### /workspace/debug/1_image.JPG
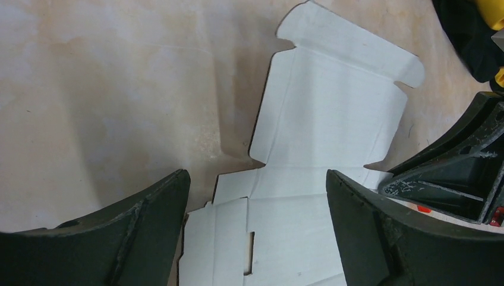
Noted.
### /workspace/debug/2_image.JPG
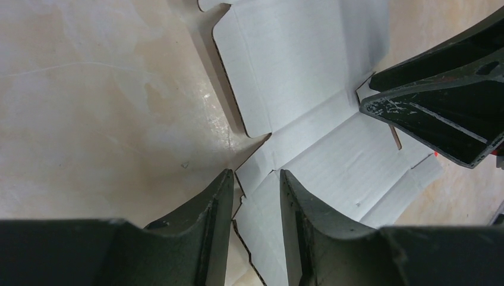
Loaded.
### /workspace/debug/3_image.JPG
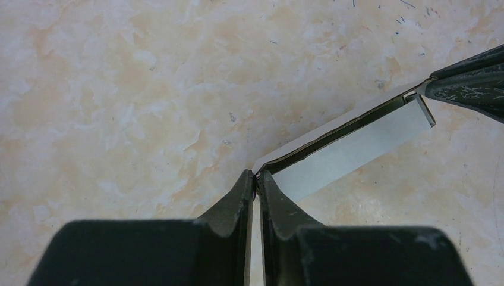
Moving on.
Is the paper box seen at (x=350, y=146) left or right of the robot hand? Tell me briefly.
Right, judging by the image.
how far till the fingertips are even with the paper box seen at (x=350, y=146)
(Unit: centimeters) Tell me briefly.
About 2.4 cm along the axis.
